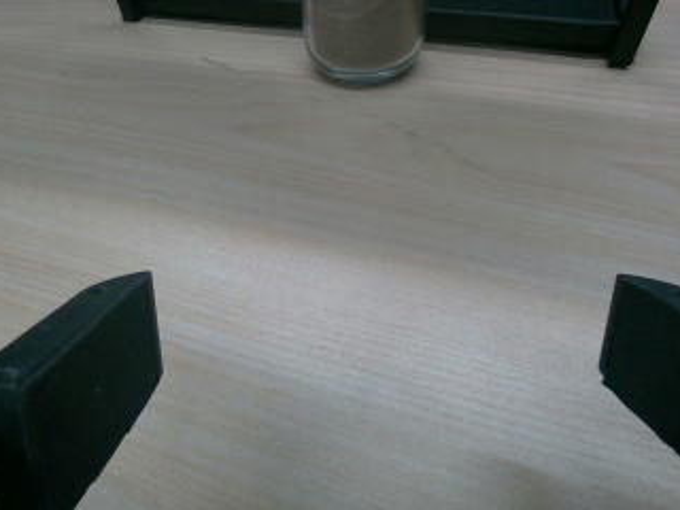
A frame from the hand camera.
[request] Estimate the camera's range to the spot at pixel (47, 162). Answer in a sentence.
[reply] Along the camera's viewing axis, the spot at pixel (47, 162) is 7.4 inches out.
[request] Give the depth of the spot at pixel (423, 168) relative to the camera. Answer in a sentence.
[reply] From the lens, the spot at pixel (423, 168) is about 6.8 inches away.
[request] Find the real distance, not the image one, between the spot at pixel (92, 120) and the spot at pixel (47, 162). Answer in a sentence.
[reply] In the real scene, the spot at pixel (92, 120) and the spot at pixel (47, 162) are separated by 1.2 inches, point to point.
[request] Which is the more distant of the spot at pixel (194, 171) and the spot at pixel (519, 54)? Answer in a sentence.
[reply] In terms of distance to the camera, between the spot at pixel (194, 171) and the spot at pixel (519, 54) the larger belongs to the spot at pixel (519, 54).
[request] How far does the camera sit from the spot at pixel (141, 164)? Answer in a sentence.
[reply] The camera sees the spot at pixel (141, 164) at a depth of 7.2 inches.
[request] depth of the spot at pixel (398, 409)
Answer in a sentence.
[reply] From where the picture was taken, the spot at pixel (398, 409) is about 4.5 inches away.
[request] What distance separates the spot at pixel (92, 120) from the camera? Answer in a sentence.
[reply] Seen from the camera, the spot at pixel (92, 120) lies at a depth of 8.1 inches.
[request] Please determine how far apart the spot at pixel (423, 168) and the spot at pixel (519, 54) are. Answer in a sentence.
[reply] Going straight from the spot at pixel (423, 168) to the spot at pixel (519, 54) covers 3.7 inches.
